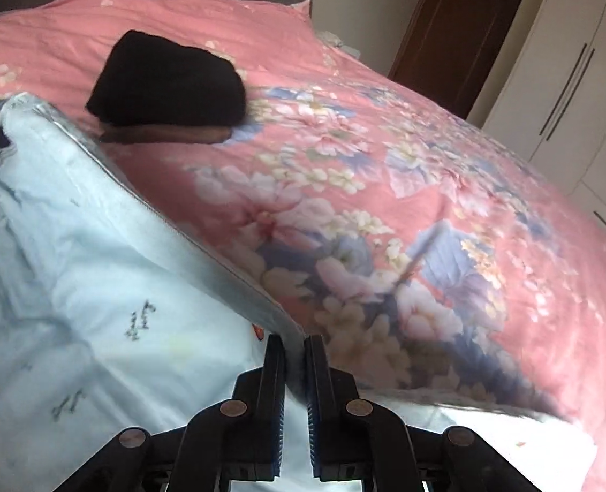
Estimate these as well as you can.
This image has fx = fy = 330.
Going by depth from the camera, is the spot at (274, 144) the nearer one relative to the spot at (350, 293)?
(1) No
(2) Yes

(1)

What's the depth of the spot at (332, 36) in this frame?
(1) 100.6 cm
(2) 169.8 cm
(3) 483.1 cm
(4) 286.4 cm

(2)

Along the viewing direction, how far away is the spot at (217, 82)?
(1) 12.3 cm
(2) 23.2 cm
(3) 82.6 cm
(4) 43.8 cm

(4)

